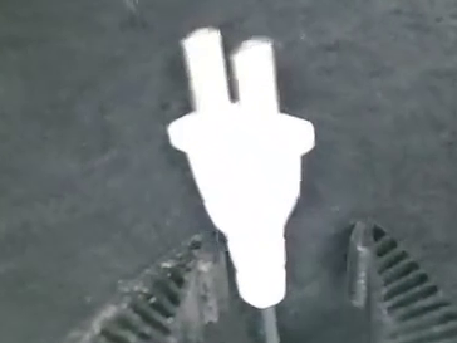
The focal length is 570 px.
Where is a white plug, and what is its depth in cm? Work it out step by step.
Position in the image: (245, 163)
Edge pixels: (196, 185), (314, 131)
Apparent size = sqrt((314 - 196)**2 + (185 - 131)**2) = 130 px
Real size ~ 2.5 cm
Depth = focal length * real size / apparent size = 570 * 2.5 / 130 = 11.0 cm
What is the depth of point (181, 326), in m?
0.100
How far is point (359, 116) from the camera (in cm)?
11.1
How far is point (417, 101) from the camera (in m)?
0.112
